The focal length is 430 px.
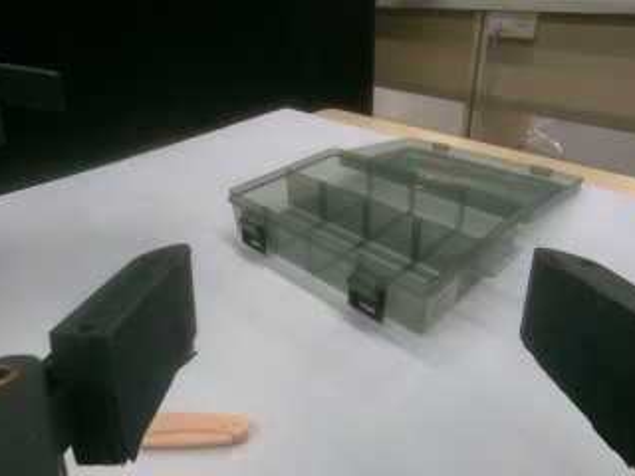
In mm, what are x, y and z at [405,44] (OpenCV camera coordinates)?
(349, -765, 1699)

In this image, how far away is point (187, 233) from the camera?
15.26 inches

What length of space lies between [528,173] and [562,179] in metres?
0.032

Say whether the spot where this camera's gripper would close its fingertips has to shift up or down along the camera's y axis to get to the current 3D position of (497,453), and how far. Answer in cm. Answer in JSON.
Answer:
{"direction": "down", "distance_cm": 9.4}

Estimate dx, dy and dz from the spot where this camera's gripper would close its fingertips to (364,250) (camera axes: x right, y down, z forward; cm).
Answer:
(2.8, 0.4, 22.9)

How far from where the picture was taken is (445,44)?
1.553m

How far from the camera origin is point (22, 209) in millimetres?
446

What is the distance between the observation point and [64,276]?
341 mm

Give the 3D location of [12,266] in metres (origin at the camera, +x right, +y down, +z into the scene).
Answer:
(-0.253, 0.024, 0.356)

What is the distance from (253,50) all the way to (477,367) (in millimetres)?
792

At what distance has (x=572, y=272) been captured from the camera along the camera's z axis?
0.082 m

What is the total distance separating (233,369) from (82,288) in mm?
154

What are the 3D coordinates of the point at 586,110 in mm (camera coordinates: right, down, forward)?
(712, -339, 1133)

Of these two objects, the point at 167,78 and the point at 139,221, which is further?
the point at 167,78

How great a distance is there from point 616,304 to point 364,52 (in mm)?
1156

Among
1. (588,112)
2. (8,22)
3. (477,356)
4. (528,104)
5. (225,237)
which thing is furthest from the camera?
(528,104)

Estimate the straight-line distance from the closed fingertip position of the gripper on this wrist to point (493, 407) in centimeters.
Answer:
15.7

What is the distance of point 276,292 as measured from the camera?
1.012ft

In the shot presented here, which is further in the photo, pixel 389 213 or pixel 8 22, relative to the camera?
pixel 8 22

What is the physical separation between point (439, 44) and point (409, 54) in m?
0.154

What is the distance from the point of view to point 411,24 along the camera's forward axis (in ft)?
5.380

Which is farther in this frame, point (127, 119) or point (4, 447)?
point (127, 119)

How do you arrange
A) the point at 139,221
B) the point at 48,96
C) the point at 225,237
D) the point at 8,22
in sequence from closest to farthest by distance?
the point at 48,96
the point at 225,237
the point at 139,221
the point at 8,22

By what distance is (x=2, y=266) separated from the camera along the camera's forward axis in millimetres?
357

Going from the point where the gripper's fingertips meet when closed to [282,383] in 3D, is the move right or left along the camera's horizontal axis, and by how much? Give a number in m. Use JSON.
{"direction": "left", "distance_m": 0.028}

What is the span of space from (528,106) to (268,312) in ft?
4.161

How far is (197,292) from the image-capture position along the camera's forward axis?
0.314 metres
